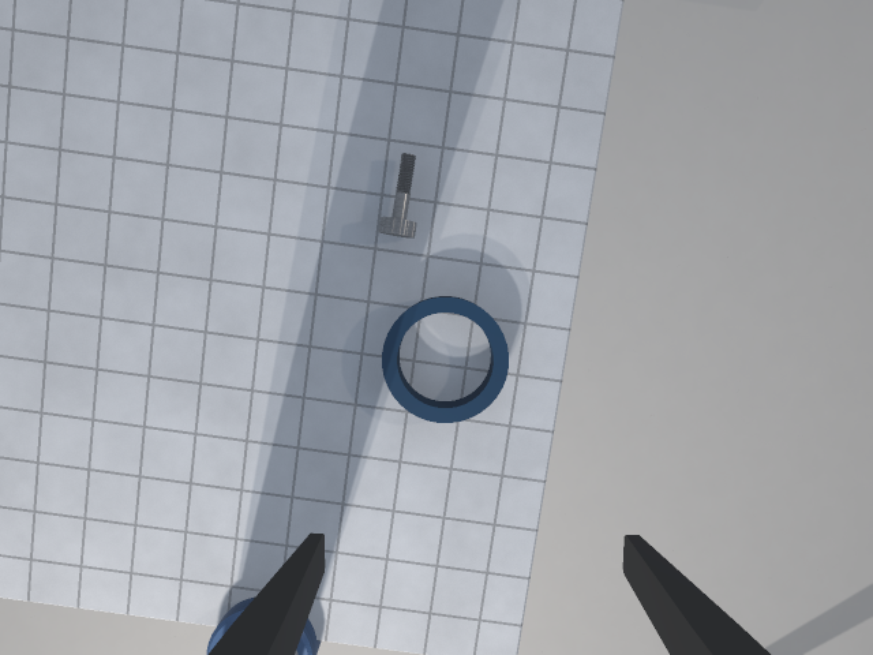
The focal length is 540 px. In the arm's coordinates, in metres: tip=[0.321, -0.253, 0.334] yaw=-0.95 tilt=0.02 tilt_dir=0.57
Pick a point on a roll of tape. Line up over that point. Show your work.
Roll of tape: pixel (445, 407)
Where the gripper would land: (451, 374)
Error right in the picture ≈ -0.005 m
Error up in the picture ≈ -0.022 m
Picture right, in the arm's axes = (cos(yaw), sin(yaw)) = (cos(-0.95), sin(-0.95)) = (0.582, -0.813)
Picture up, in the arm's axes = (-sin(yaw), cos(yaw)) = (0.813, 0.582)
Move = error right · picture right + error up · picture up = -0.005 · (0.582, -0.813) + (-0.022) · (0.813, 0.582) = (-0.021, -0.009) m
Target = tip + move = (0.321, -0.253) + (-0.021, -0.009) = (0.300, -0.262) m
Length of the move = √((-0.021)² + (-0.009)²) = 0.023 m
Lined up to begin with (within 0.02 m)? 0.023 ≥ 0.02, so no
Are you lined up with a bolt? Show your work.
Bolt: pixel (401, 202)
Where the gripper would land: (451, 374)
Error right in the picture ≈ -0.040 m
Error up in the picture ≈ 0.138 m
Picture right, in the arm's axes = (cos(yaw), sin(yaw)) = (cos(-0.95), sin(-0.95)) = (0.582, -0.813)
Picture up, in the arm's axes = (-sin(yaw), cos(yaw)) = (0.813, 0.582)
Move = error right · picture right + error up · picture up = -0.040 · (0.582, -0.813) + 0.138 · (0.813, 0.582) = (0.089, 0.113) m
Target = tip + move = (0.321, -0.253) + (0.089, 0.113) = (0.410, -0.140) m
Length of the move = √(0.089² + 0.113²) = 0.144 m
Lined up (within 0.02 m)? 0.144 ≥ 0.02, so no
